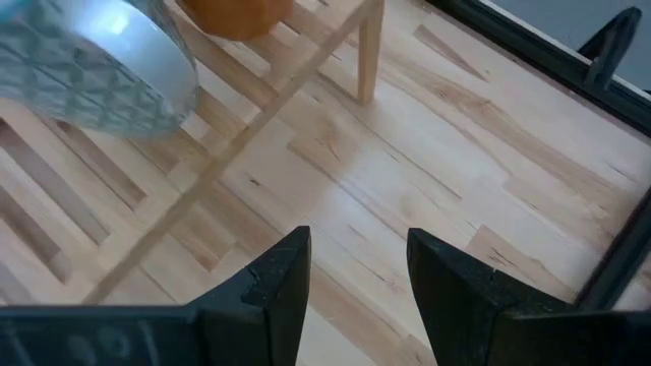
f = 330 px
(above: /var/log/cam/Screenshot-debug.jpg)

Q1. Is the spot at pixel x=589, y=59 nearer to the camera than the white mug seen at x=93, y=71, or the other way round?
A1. the white mug seen at x=93, y=71

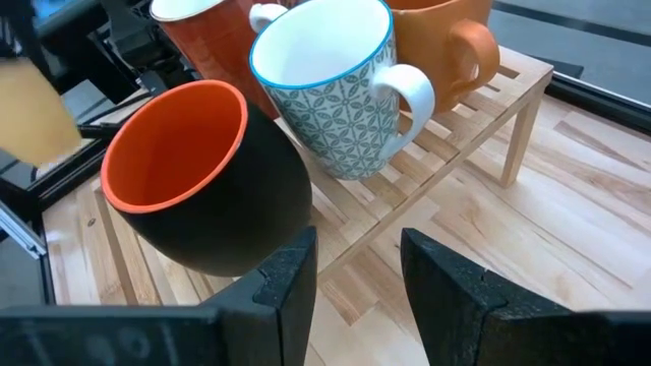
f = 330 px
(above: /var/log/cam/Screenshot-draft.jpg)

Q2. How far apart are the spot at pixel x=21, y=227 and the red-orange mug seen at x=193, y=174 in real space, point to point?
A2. 0.558 m

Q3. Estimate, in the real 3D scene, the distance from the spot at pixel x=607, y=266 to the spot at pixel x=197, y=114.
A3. 0.404 m

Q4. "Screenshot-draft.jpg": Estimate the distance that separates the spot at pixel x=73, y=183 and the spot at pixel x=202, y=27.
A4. 0.595 m

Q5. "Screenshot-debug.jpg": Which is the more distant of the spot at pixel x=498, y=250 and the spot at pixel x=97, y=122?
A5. the spot at pixel x=498, y=250

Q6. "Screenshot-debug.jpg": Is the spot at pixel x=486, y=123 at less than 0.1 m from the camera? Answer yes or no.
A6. no

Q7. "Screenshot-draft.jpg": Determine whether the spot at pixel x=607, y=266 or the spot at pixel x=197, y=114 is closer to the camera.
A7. the spot at pixel x=197, y=114

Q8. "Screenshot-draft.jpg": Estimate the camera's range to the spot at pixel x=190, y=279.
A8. 0.255 m

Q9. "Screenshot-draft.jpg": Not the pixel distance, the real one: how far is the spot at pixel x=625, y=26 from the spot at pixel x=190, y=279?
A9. 2.534 m

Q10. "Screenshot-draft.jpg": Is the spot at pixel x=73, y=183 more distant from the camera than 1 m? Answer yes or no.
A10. no

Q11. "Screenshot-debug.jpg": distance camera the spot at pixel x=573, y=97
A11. 0.368 m

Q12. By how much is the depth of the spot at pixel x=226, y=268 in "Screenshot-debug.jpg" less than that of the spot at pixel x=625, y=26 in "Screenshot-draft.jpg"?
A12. 1.469 m

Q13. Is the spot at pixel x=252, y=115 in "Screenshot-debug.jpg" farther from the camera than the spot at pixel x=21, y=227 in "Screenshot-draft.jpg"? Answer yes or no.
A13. no

